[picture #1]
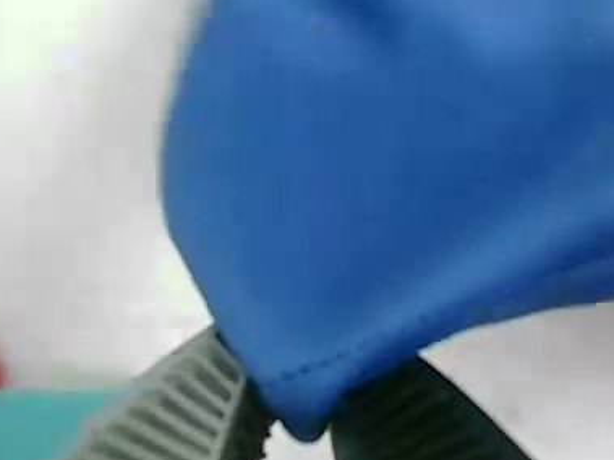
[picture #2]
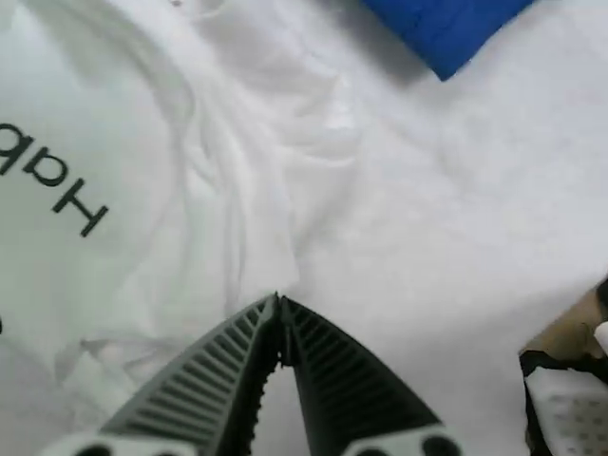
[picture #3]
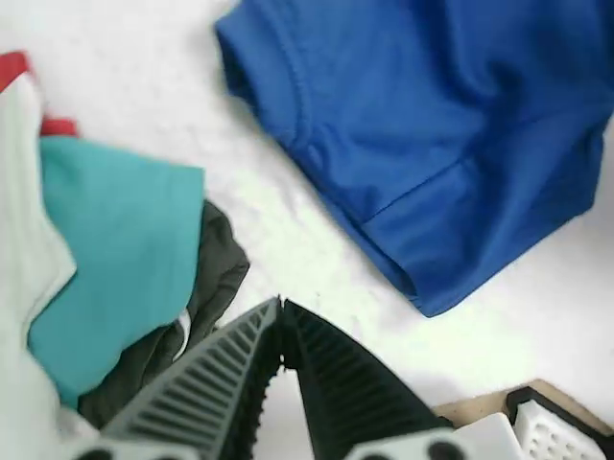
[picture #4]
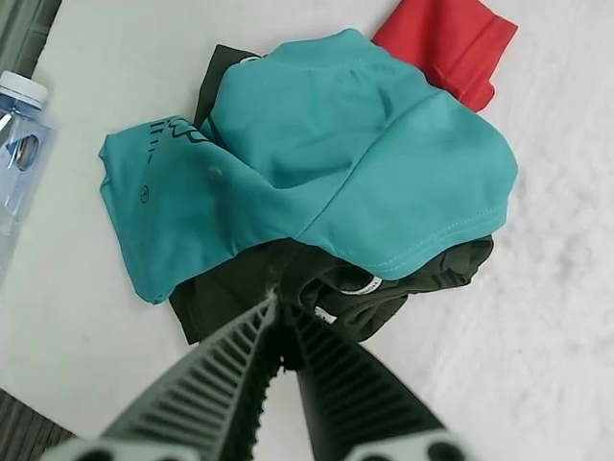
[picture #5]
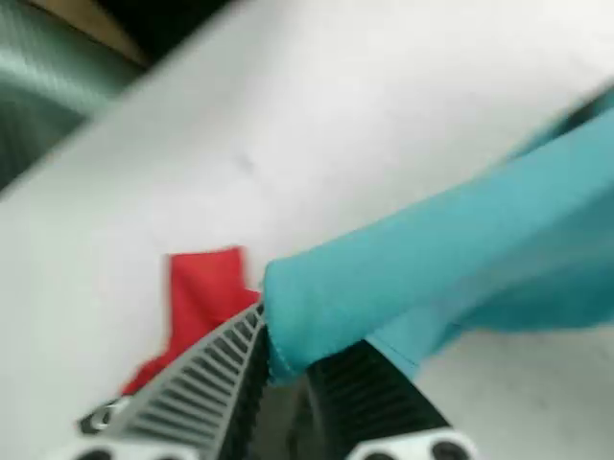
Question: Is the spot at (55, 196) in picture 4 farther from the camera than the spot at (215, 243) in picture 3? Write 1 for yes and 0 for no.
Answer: 1

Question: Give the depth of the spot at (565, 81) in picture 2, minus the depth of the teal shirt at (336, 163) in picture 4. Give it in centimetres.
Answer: -6 cm

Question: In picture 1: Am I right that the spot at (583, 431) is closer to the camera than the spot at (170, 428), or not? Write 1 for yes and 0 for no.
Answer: 0

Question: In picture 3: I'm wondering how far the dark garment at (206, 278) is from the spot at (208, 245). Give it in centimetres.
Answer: 2 cm

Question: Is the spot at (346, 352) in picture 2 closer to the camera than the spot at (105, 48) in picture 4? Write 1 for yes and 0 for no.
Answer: 1

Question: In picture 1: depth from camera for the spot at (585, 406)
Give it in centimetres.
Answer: 27 cm

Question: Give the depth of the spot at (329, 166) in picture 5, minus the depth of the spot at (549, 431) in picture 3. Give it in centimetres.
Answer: 10 cm

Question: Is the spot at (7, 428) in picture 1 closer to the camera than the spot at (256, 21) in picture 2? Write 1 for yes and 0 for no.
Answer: 0

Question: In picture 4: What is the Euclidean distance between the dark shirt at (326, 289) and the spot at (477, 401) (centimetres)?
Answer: 12 cm

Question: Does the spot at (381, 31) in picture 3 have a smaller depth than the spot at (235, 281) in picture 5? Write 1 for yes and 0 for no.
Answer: 1

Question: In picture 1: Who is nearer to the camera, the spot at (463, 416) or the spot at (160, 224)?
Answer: The spot at (463, 416)

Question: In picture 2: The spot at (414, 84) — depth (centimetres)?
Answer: 16 cm

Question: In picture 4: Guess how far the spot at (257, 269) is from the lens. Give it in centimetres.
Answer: 26 cm

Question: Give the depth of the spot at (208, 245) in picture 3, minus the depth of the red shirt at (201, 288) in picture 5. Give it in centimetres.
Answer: -12 cm

